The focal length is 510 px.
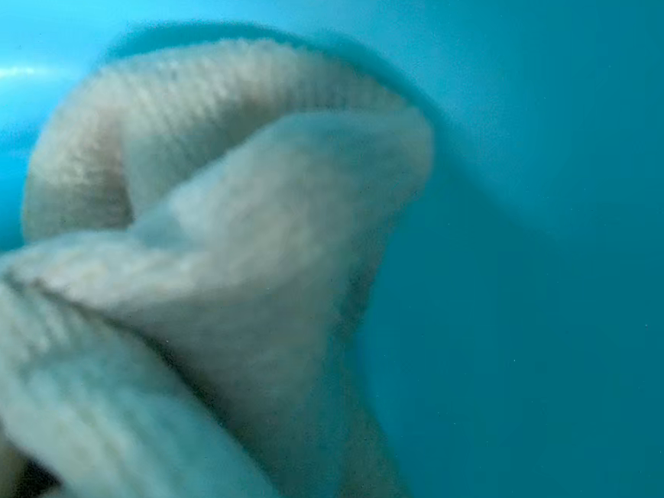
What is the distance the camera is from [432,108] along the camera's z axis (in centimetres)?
7.6

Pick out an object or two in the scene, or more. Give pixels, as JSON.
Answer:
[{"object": "bunched cloth", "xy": [161, 376]}]

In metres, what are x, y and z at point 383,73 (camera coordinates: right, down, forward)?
(0.006, -0.021, 0.076)

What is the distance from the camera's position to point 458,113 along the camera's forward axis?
0.075 meters

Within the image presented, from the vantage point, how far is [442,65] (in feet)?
0.241

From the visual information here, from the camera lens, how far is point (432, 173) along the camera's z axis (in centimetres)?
7.9

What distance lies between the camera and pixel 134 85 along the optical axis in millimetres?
70

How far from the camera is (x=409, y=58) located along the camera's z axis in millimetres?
74

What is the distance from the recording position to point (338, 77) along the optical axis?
0.075m

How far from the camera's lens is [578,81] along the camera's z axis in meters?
0.069
